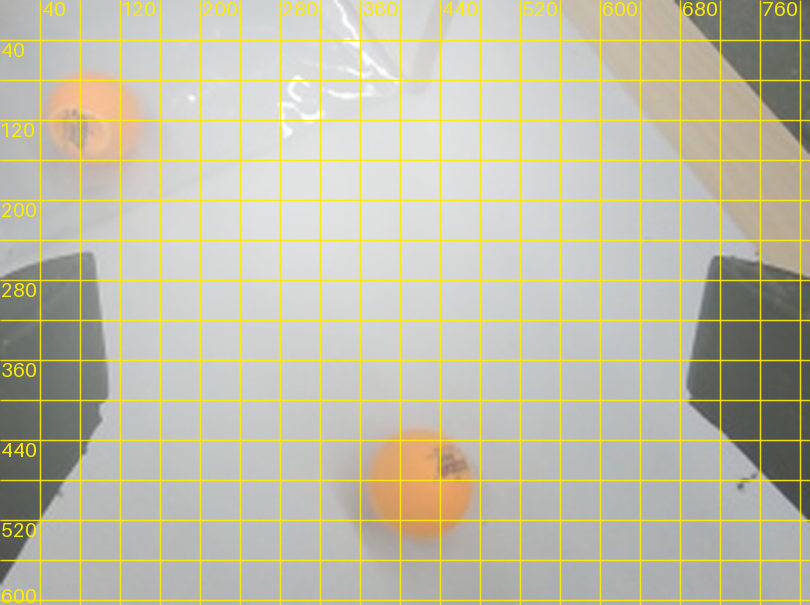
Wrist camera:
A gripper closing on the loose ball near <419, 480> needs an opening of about 3.9 centimetres.
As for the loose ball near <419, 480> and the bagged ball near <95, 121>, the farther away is the bagged ball.
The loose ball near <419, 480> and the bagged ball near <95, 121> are 19.4 centimetres apart.
